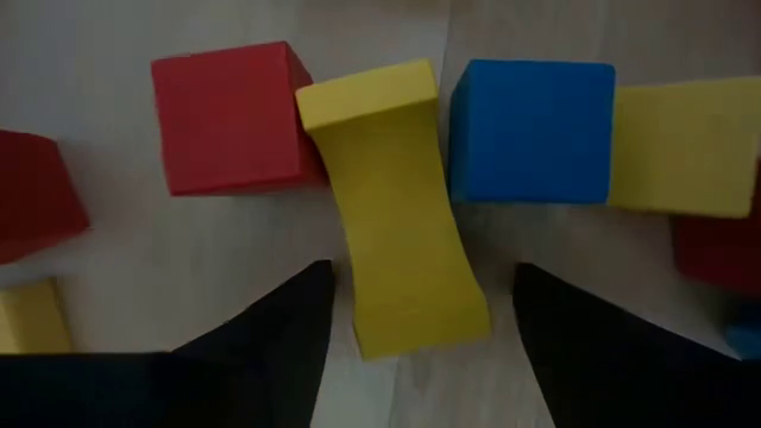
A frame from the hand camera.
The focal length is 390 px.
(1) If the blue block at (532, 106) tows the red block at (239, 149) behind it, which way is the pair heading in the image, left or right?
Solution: right
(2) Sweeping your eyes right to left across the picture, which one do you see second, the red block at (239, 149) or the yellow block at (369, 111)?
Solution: the red block
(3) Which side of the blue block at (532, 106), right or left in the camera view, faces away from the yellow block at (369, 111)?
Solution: right
